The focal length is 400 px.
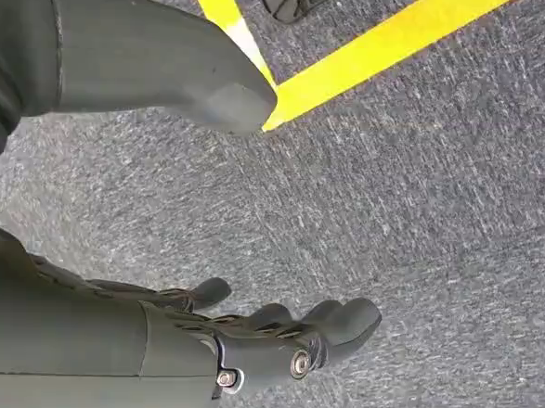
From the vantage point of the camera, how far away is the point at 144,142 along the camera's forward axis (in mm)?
848

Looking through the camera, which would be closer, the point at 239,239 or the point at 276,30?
the point at 276,30

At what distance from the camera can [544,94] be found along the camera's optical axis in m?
0.533

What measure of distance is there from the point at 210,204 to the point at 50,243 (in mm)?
566

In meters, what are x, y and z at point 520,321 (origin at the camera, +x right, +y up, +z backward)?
(0.398, -0.189, -0.635)

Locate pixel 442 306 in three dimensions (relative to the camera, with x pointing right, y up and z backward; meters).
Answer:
(0.291, -0.176, -0.682)

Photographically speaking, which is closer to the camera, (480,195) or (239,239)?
(480,195)

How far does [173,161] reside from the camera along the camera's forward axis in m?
0.831

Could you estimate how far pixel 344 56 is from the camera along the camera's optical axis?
2.050 feet

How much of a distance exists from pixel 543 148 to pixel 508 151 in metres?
0.042

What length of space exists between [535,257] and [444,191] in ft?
0.539

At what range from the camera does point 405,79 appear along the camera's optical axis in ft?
1.965

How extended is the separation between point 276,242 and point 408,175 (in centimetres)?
28.1

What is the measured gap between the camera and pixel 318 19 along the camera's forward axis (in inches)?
24.55

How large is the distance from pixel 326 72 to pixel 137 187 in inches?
19.39

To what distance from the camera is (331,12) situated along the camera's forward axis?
61.3cm

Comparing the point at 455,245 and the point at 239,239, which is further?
the point at 239,239

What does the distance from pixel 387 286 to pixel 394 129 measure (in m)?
0.279

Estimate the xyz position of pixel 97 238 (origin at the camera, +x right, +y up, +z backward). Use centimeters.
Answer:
(-44.2, -8.8, -100.7)

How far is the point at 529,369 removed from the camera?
652 millimetres

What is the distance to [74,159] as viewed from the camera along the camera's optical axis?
954 mm
